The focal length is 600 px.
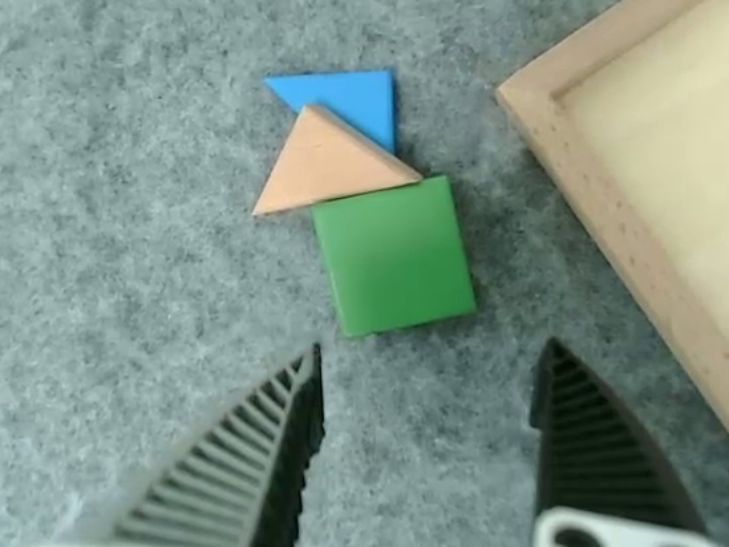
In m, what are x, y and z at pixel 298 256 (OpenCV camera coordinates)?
(-0.017, -0.004, 0.152)

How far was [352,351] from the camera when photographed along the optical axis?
0.149 m

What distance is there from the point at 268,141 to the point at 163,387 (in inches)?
2.72

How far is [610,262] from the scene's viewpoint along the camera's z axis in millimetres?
138

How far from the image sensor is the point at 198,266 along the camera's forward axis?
0.515 ft

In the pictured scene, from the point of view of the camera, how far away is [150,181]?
6.30 inches

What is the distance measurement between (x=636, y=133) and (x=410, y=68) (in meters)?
0.056

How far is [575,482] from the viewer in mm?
84

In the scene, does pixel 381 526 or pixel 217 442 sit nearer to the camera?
pixel 217 442

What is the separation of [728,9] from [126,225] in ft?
0.508

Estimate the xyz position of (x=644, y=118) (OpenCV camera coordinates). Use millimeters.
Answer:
(64, -36, 136)

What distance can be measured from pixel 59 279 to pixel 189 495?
3.99 inches

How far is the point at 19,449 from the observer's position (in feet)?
0.544

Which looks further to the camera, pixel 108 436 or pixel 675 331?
pixel 108 436

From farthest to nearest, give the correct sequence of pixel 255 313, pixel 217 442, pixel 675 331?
1. pixel 255 313
2. pixel 675 331
3. pixel 217 442

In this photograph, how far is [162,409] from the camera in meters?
0.158

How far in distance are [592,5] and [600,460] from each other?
0.106m

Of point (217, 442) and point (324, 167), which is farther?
point (324, 167)

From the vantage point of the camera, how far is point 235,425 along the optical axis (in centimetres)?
10.0

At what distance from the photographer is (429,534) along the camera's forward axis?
0.145 m

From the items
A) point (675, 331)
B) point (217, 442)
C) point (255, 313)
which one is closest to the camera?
point (217, 442)

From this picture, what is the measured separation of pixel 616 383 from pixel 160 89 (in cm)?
13.6

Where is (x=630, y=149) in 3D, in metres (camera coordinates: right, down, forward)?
(0.061, -0.029, 0.137)
